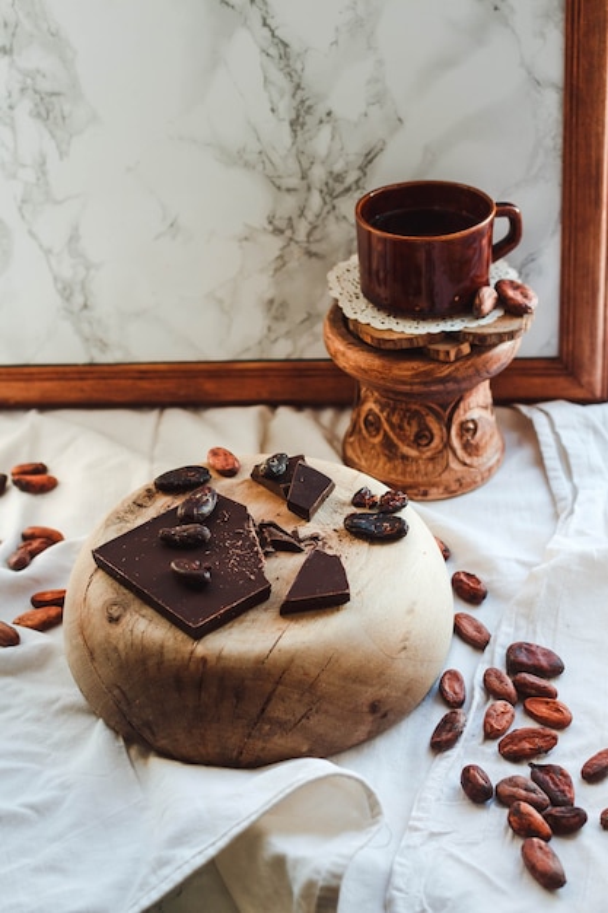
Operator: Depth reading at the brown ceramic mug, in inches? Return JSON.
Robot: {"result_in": 42.6}
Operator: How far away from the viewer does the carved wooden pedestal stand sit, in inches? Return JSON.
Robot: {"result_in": 45.0}
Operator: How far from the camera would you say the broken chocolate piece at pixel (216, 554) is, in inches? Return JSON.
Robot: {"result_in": 39.5}
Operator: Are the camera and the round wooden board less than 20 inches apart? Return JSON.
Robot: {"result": false}
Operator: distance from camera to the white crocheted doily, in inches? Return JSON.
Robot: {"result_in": 43.7}
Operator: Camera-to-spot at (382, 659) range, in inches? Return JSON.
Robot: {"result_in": 38.5}
